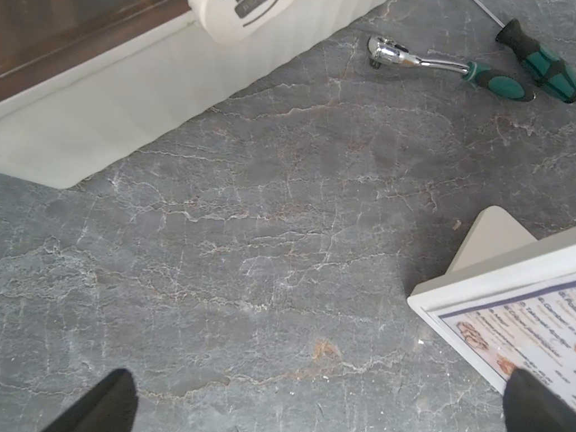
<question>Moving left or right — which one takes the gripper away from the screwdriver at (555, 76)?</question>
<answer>Left.</answer>
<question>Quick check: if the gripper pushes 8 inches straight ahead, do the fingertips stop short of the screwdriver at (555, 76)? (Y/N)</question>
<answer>Y.</answer>
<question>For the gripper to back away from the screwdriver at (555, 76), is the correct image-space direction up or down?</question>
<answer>Down.</answer>
